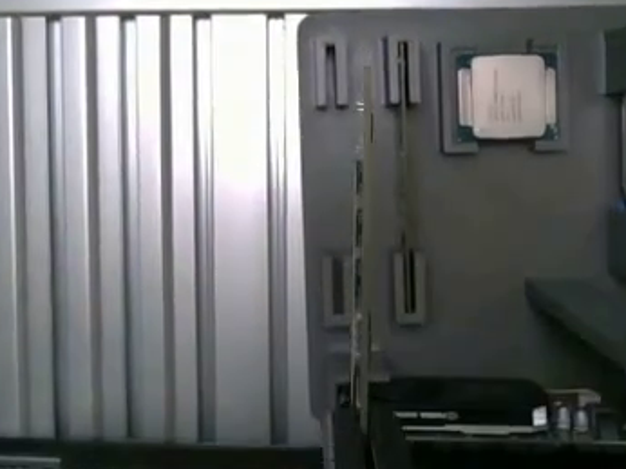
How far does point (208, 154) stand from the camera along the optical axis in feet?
1.256

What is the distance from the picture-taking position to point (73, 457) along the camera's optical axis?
0.386m

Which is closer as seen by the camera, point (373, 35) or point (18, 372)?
point (373, 35)

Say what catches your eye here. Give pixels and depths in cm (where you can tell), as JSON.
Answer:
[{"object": "grey parts tray", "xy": [487, 267], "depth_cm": 37.9}, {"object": "loose CPU", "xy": [511, 96], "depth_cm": 35.6}, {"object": "ribbed metal table", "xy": [51, 229], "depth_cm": 38.8}, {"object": "ram", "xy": [360, 247]}]

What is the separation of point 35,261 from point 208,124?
121 millimetres

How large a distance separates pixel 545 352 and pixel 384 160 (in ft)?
0.434

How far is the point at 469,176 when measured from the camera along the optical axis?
37.4cm

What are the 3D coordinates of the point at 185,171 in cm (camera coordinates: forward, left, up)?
(38.2, 6.9, 3.4)

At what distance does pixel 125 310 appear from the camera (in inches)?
15.41

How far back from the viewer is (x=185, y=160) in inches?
15.03

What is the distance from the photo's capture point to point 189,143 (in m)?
0.381

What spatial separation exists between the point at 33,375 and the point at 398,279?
205 millimetres

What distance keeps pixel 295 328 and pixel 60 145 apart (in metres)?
0.161

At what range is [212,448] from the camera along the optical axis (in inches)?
15.16

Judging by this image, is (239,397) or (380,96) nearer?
(380,96)

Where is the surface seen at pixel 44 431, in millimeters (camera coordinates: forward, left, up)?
(396, 146, -107)

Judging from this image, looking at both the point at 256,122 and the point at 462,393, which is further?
the point at 256,122

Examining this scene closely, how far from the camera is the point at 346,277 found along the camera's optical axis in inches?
14.64
